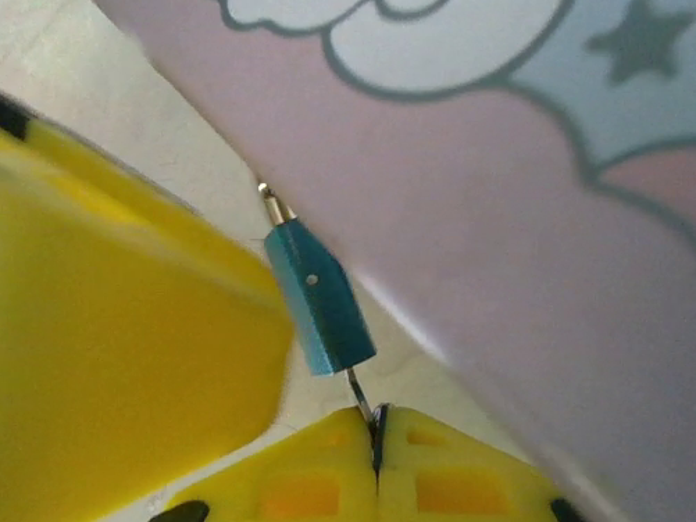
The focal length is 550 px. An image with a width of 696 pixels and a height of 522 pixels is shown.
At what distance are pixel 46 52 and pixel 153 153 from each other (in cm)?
14.5

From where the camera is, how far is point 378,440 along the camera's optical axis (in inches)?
3.14

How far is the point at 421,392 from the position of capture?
12.7cm

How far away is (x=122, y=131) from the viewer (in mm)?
232

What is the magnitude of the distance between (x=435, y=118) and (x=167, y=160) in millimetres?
178

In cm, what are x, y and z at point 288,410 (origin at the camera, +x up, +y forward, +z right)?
(-4.0, 15.0, -1.6)

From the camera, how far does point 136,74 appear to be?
0.24m

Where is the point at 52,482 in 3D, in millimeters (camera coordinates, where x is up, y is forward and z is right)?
(-18, 47, -25)

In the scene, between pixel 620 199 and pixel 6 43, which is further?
pixel 6 43

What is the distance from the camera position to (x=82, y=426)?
0.05m

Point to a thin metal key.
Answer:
(357, 390)

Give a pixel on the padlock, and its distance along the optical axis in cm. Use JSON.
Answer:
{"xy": [322, 296], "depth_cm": 7.7}

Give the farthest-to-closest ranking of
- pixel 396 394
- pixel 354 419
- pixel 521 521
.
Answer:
pixel 396 394, pixel 354 419, pixel 521 521

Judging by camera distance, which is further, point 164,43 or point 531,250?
point 164,43

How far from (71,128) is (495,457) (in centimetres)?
25.8

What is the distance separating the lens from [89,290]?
0.05m

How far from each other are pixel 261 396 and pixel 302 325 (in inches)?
0.56

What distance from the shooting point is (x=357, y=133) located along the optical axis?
5.5 centimetres

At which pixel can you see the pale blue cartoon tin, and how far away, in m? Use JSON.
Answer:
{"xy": [598, 206], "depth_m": 0.040}

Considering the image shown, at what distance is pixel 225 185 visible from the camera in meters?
0.18
